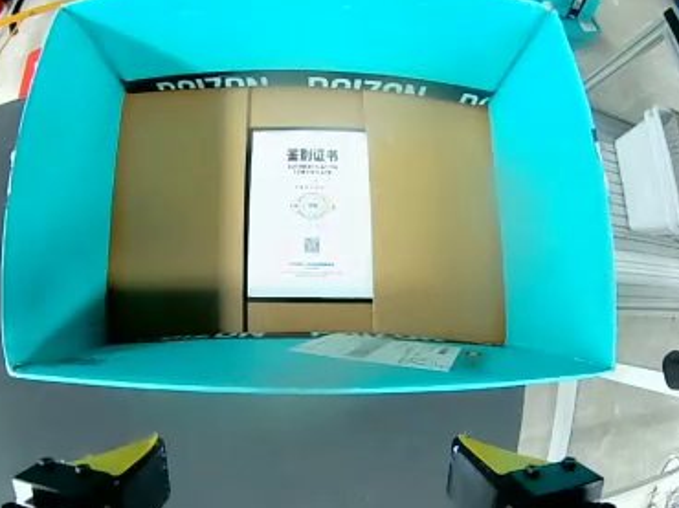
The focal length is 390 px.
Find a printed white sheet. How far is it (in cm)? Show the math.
Pixel: (311, 211)
Endpoints: (248, 215), (371, 215)
Apparent size = 371 - 248 = 123 px
Actual size ≈ 11.3 cm
Distance = focal length · actual size / apparent size = 390 · 11.3 / 123 = 35.8 cm
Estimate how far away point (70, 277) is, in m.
0.273
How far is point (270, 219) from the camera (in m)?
0.346
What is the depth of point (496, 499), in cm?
8.0
